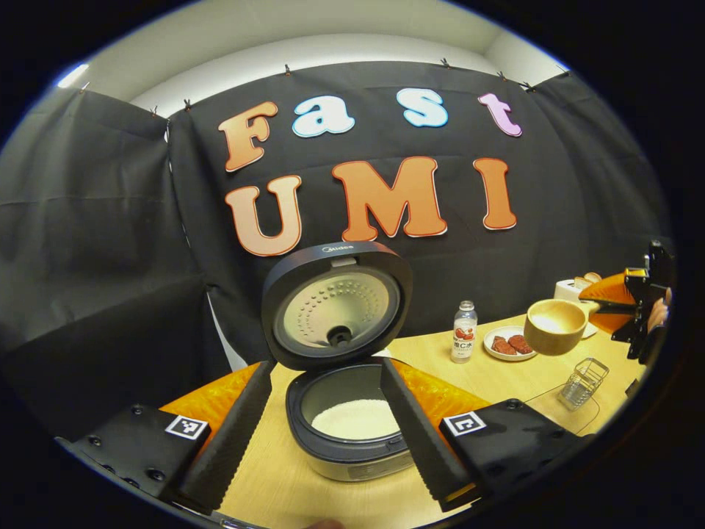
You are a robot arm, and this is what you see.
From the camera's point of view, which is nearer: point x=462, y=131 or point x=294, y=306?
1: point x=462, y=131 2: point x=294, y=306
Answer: 2
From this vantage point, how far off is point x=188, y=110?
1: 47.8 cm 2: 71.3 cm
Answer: 2
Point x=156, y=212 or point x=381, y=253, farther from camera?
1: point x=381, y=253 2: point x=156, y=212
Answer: 2
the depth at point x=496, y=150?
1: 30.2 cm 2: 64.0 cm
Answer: 2
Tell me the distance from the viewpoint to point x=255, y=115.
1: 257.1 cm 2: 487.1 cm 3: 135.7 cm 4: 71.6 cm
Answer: 4
